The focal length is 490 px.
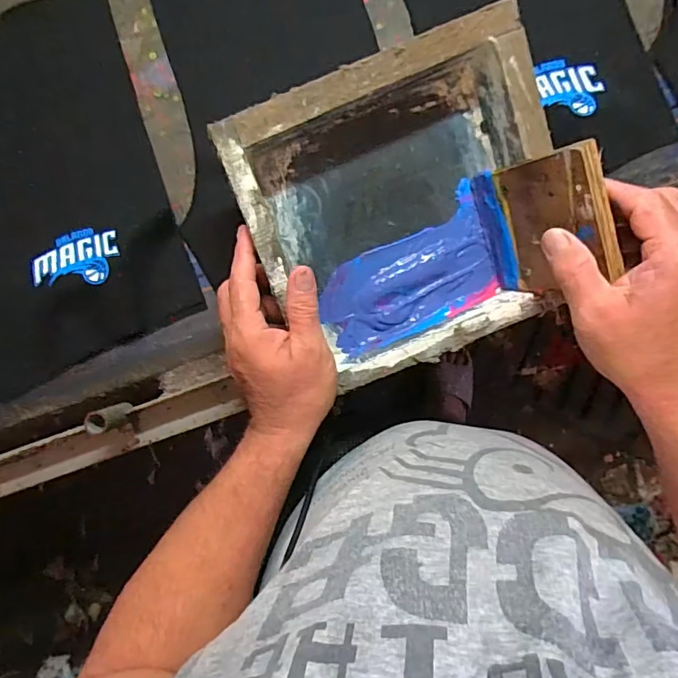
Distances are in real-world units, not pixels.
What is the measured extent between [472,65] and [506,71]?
4.1 centimetres

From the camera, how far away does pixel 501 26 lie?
1.211 ft

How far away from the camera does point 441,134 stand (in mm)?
421

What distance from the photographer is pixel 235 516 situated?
37.0 centimetres

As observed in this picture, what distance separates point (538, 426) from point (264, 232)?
1197mm

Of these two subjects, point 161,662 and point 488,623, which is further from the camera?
point 161,662

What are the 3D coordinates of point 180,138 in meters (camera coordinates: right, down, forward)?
(-0.158, -0.198, 0.481)

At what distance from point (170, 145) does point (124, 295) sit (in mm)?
155

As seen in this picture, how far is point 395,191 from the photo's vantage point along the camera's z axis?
0.43 metres

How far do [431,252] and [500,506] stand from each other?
0.22 meters

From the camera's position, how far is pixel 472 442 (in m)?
0.41

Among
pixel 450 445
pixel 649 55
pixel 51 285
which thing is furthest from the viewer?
pixel 649 55

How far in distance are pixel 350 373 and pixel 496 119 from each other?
0.23 m

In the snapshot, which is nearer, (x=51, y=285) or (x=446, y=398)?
(x=51, y=285)

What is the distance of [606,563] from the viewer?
0.31m

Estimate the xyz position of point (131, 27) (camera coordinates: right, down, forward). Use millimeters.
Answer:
(-207, -308, 481)

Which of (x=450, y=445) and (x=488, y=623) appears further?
(x=450, y=445)

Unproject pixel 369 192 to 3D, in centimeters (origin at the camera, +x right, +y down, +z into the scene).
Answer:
(2.4, -12.5, 42.8)

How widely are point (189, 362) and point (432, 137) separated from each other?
0.981ft

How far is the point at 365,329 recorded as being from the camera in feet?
1.47

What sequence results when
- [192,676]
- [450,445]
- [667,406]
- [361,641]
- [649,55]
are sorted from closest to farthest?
[361,641] < [192,676] < [667,406] < [450,445] < [649,55]

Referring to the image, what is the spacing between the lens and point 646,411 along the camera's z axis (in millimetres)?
336

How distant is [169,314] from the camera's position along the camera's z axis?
46.0cm
